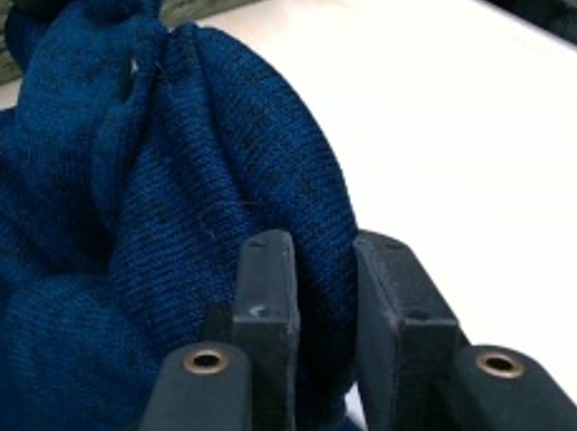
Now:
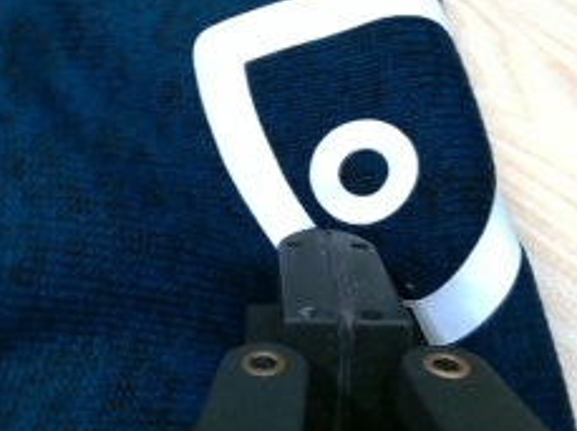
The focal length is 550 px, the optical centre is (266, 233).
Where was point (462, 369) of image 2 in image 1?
on the gripper
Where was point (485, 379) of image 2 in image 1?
on the gripper
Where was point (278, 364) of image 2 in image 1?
on the gripper
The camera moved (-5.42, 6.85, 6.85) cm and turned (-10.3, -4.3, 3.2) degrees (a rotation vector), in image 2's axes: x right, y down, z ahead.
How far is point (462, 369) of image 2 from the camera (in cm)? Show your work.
Match in image 1: it moves with the camera, so can't triangulate
Estimated depth ≈ 6.8 cm
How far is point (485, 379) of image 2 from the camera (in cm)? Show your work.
Match in image 1: it moves with the camera, so can't triangulate
Estimated depth ≈ 6.6 cm
